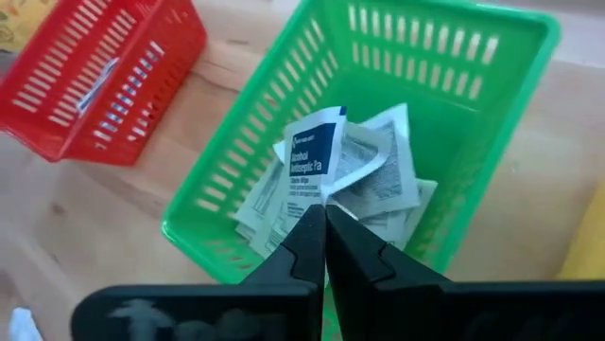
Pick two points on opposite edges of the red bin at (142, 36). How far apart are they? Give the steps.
True size ≈ 11.5 cm
Edge pixels: (37, 31), (165, 108)
Size in pixels = √((165 − 37)² + (108 − 31)²) = 149 px
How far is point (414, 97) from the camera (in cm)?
18.1
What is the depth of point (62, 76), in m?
0.255
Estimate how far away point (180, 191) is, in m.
0.144
